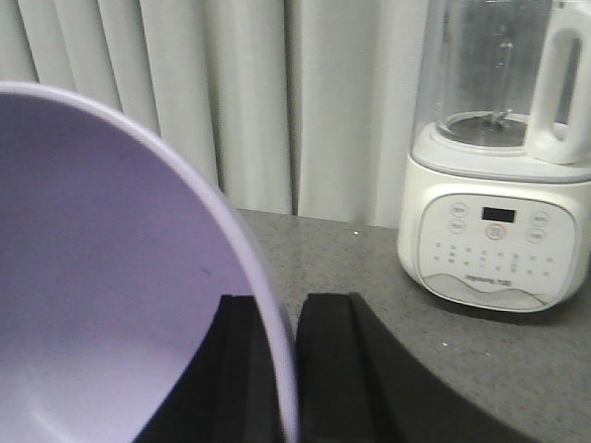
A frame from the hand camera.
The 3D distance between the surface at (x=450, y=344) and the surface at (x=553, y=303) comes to 4.4 inches.
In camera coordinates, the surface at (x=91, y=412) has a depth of 6.2 inches.
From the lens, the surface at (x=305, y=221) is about 30.8 inches away.
